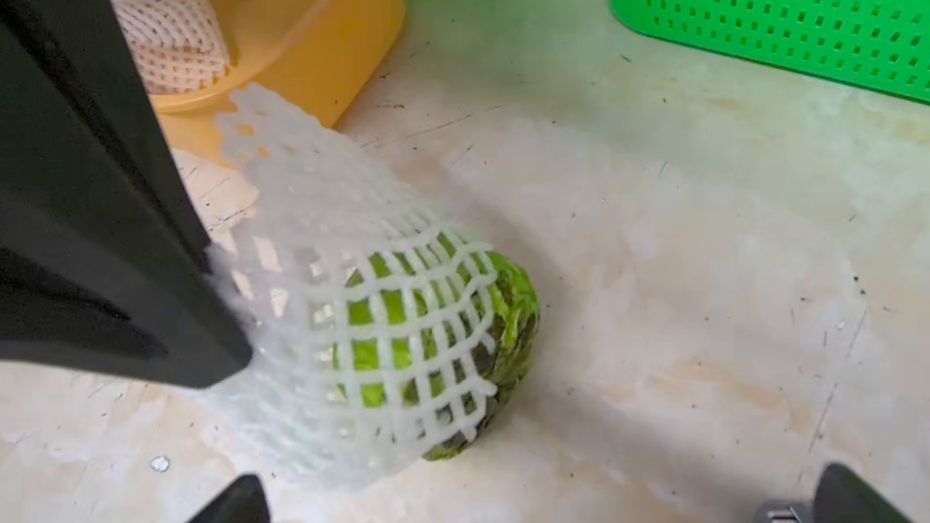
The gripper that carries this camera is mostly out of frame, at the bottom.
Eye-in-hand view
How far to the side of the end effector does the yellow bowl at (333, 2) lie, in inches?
Left: 3.7 in.
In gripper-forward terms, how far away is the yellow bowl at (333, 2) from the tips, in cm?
20.2 cm.
